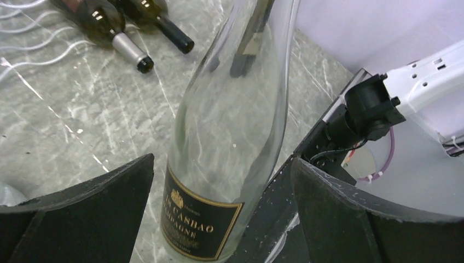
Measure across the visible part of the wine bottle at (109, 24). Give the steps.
True span ≈ 6.7 cm
Edge pixels: (93, 42), (121, 13)
Apparent span = √((121 - 93)² + (42 - 13)²) = 40 px
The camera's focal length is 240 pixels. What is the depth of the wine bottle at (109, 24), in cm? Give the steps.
Distance = focal length × true span / apparent span = 240 × 6.7 / 40 = 40.2 cm
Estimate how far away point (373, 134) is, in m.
0.38
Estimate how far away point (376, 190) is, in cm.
45.7
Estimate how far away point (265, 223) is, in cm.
35.9
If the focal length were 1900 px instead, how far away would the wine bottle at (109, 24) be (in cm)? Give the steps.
Distance = focal length × true span / apparent span = 1900 × 6.7 / 40 = 318.2 cm
